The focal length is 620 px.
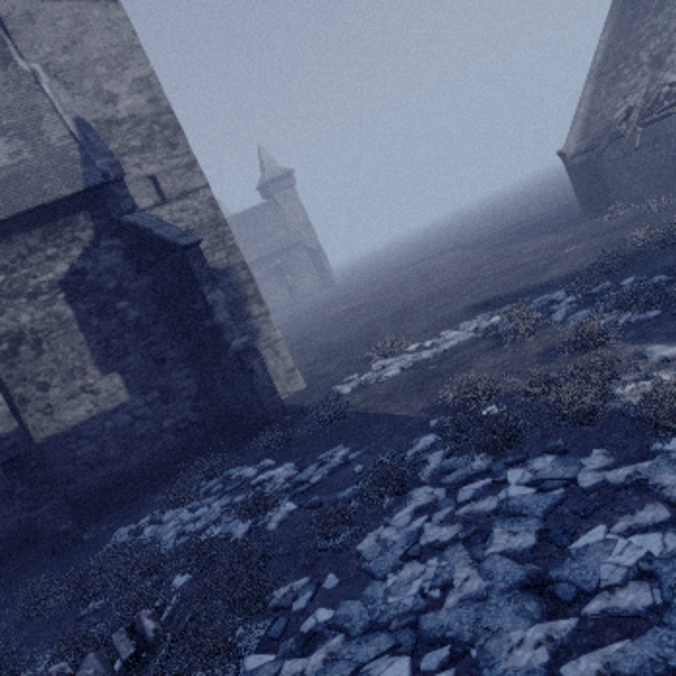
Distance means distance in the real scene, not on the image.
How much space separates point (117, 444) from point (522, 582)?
1166 centimetres

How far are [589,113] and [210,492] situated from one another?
2352cm

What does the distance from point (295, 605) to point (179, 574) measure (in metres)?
2.90

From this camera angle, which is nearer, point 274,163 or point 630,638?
point 630,638

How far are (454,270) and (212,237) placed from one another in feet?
56.6

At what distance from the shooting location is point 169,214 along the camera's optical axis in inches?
696

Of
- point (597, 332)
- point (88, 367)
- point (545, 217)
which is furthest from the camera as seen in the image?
point (545, 217)

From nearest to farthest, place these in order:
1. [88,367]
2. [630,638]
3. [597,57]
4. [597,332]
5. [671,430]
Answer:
[630,638] → [671,430] → [597,332] → [88,367] → [597,57]

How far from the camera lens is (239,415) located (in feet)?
49.4

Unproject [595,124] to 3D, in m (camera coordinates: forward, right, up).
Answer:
(25.90, 10.86, 8.92)

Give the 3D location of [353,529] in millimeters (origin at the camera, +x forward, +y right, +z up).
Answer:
(7536, 201, -2361)

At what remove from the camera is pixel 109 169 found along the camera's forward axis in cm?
1434

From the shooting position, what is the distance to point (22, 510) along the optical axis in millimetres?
13841

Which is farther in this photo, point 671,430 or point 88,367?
point 88,367

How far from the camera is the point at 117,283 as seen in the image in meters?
14.8

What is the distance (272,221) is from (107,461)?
66012mm

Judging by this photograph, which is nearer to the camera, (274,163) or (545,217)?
(545,217)

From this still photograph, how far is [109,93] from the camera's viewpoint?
17.2m

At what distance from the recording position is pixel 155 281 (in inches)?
586

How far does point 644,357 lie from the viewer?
8.63 m

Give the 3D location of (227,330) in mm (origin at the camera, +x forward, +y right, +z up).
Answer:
(14475, -2532, 159)

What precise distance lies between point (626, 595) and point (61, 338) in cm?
1313

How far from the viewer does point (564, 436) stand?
7498 millimetres
